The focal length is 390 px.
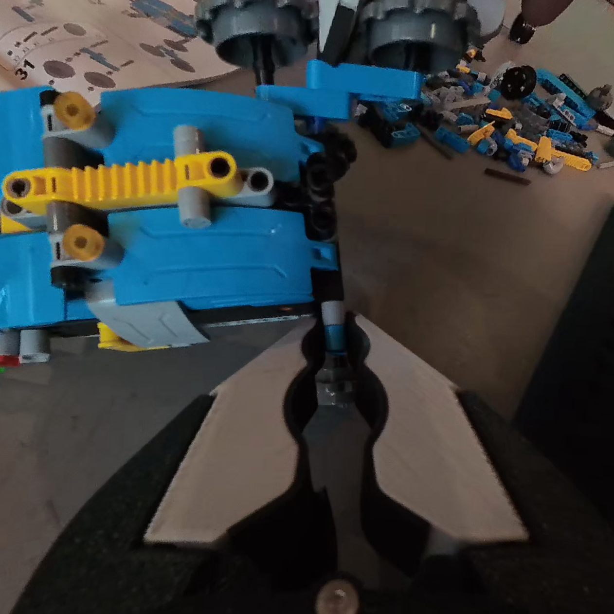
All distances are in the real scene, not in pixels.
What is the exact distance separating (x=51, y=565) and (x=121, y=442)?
0.348ft

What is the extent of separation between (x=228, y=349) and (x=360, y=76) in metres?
0.125

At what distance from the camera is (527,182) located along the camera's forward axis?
351 mm

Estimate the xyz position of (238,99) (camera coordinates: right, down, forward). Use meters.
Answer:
(-0.018, -0.056, 0.118)

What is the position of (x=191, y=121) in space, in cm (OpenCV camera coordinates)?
(-2.9, -4.8, 11.3)

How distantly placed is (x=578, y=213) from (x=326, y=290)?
34.0cm

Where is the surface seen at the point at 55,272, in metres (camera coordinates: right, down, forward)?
(-0.060, -0.007, 0.102)

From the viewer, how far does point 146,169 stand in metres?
0.104

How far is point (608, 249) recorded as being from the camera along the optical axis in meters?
0.305

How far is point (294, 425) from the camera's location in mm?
83

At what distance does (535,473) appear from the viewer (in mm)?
67

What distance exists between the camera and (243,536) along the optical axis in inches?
2.42

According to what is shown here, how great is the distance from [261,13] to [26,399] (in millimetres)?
159

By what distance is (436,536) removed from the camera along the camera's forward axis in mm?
58

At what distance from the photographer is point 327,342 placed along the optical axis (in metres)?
0.128

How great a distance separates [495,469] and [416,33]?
0.418 feet

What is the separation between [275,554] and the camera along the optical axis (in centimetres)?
6.9
